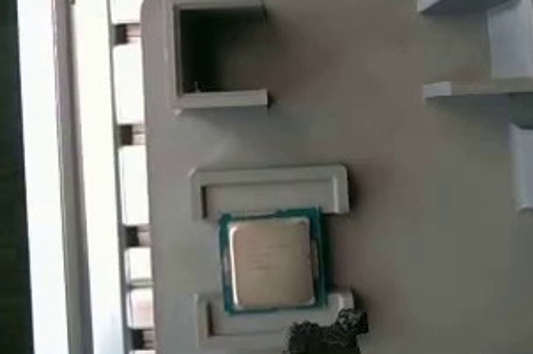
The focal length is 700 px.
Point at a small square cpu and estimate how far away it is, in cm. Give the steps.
Position in the image: (271, 252)
Opposite edges: (222, 265), (323, 256)
Span in the image = sqrt((323 - 222)^2 + (265 - 256)^2) = 101 px
Physical span ≈ 3.7 cm
Distance = focal length * physical span / span in the image = 700 * 3.7 / 101 = 25.6 cm
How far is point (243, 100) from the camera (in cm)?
23.2
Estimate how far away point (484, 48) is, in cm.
27.4
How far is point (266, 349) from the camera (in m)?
0.267
